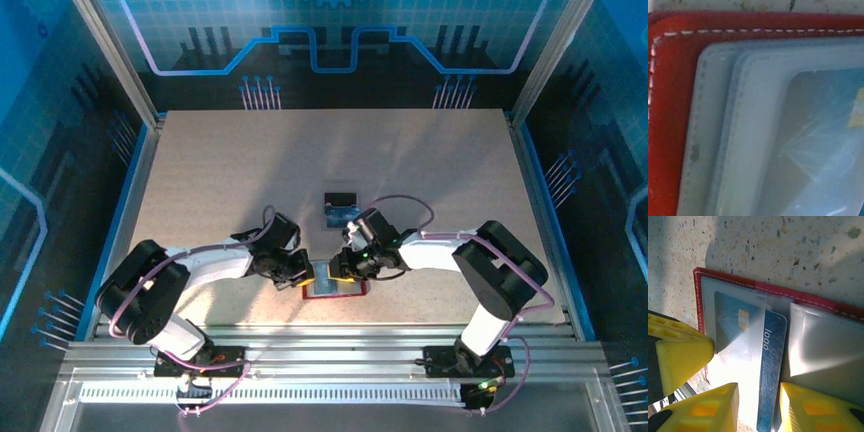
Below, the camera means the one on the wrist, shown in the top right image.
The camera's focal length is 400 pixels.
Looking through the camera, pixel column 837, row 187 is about 11.3 cm away.
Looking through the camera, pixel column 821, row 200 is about 11.1 cm away.
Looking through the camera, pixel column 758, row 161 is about 8.8 cm away.
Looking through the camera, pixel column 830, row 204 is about 11.5 cm away.
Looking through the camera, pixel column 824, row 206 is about 11.3 cm away.
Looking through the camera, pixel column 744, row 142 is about 8.3 cm away.
